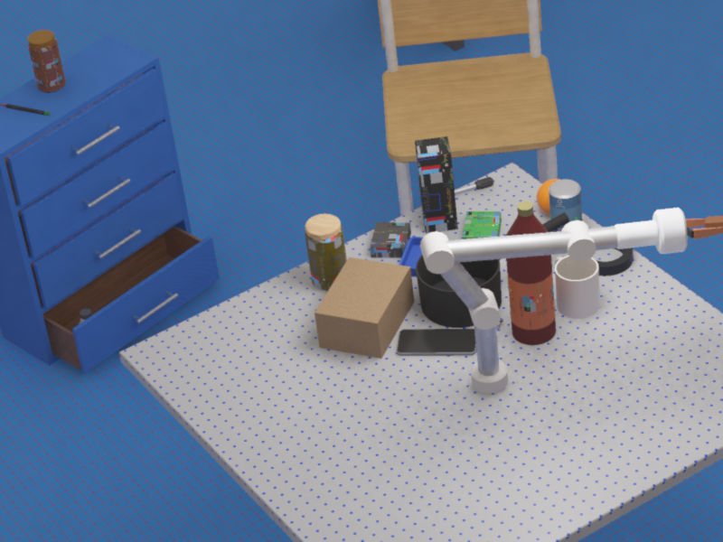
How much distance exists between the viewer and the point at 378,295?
4.349 meters

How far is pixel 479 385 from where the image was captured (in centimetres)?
421.2

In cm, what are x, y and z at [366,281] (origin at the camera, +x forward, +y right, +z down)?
(439.0, 1.0, 2.1)

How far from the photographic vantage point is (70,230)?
5559 millimetres

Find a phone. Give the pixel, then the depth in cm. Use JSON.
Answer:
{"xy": [436, 342], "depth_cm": 434.6}

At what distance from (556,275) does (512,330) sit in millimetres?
139

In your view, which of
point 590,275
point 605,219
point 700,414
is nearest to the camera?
point 700,414

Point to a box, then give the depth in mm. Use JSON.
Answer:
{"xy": [482, 224], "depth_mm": 4609}

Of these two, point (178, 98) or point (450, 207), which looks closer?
point (450, 207)

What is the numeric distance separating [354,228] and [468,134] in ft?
2.064

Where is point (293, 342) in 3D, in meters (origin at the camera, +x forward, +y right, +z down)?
(4.405, -0.137, 0.145)

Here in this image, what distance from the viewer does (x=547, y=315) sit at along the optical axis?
4.288m

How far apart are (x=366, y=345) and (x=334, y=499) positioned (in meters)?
0.409

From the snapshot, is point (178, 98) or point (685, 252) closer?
point (685, 252)

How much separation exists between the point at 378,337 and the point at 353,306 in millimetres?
81

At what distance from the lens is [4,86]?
6.819 meters

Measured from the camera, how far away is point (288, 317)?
14.669ft

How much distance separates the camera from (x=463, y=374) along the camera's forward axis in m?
4.274

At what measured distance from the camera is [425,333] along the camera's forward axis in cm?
437.2
